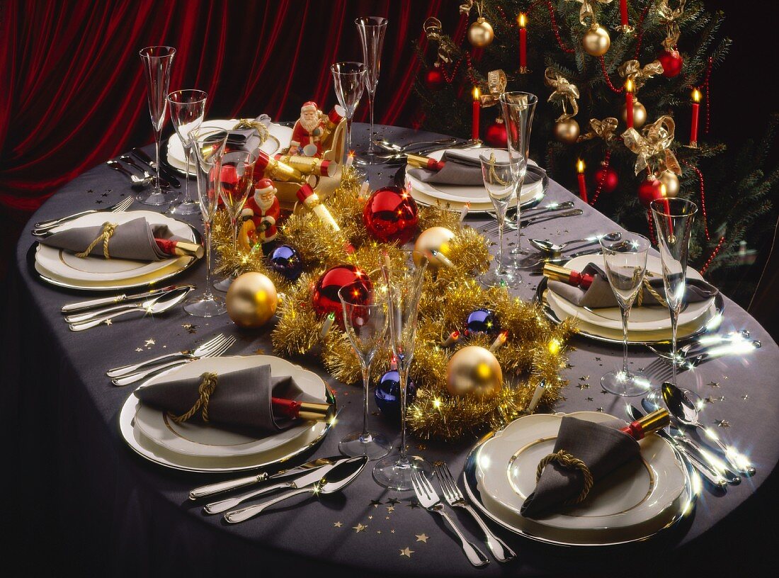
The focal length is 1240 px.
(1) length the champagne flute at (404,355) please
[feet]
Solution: Approx. 0.9 feet
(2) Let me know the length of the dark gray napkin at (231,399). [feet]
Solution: Approx. 0.7 feet
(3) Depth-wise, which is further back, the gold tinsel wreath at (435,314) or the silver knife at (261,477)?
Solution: The gold tinsel wreath
